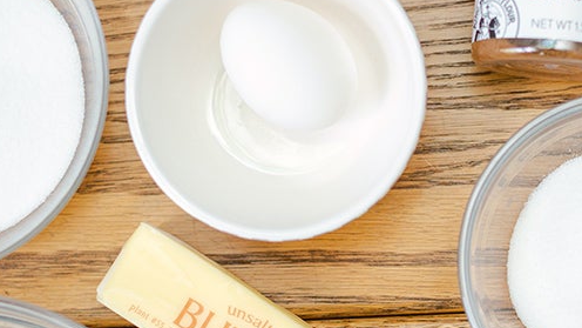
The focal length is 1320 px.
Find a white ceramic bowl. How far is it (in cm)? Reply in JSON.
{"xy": [249, 146], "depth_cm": 47.9}
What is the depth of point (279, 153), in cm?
48.0
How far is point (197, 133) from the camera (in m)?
0.468
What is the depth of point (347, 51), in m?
0.468
